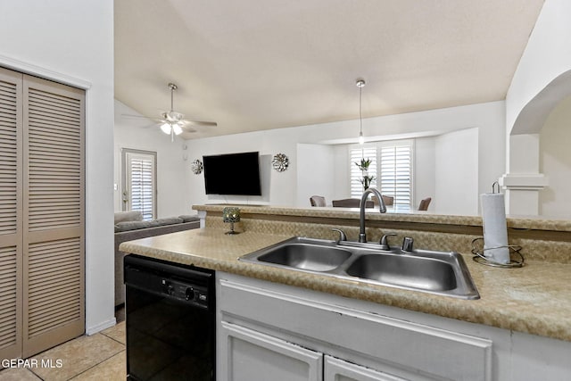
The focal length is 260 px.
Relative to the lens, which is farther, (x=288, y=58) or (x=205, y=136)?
(x=205, y=136)

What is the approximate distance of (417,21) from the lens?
2.68m

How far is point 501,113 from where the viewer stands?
3.74 m

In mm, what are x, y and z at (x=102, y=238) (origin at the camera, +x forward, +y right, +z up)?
(2184, -1515, -398)

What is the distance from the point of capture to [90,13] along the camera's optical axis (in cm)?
212

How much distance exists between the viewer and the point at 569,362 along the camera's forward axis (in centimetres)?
61

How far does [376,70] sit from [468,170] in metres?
2.18

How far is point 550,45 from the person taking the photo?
2041 millimetres

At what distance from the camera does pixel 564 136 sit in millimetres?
3256

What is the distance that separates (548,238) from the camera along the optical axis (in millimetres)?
1069

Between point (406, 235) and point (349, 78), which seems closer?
point (406, 235)

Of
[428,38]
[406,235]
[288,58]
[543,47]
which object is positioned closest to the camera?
[406,235]

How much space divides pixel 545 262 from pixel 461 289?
22.3 inches

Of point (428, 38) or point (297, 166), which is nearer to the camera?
point (428, 38)

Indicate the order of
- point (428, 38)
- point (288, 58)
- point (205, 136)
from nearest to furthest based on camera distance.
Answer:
point (428, 38), point (288, 58), point (205, 136)

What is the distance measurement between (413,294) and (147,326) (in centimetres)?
122

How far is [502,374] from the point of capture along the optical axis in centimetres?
66

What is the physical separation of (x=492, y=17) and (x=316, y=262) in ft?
9.68

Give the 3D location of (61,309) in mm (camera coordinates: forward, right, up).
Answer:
(1983, -1684, -890)

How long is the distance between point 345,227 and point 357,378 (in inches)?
29.3

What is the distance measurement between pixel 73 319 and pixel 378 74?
4.11 metres

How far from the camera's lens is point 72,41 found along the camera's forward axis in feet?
6.64

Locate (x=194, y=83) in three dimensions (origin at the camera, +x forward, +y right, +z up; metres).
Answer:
(4.39, -1.52, 1.78)
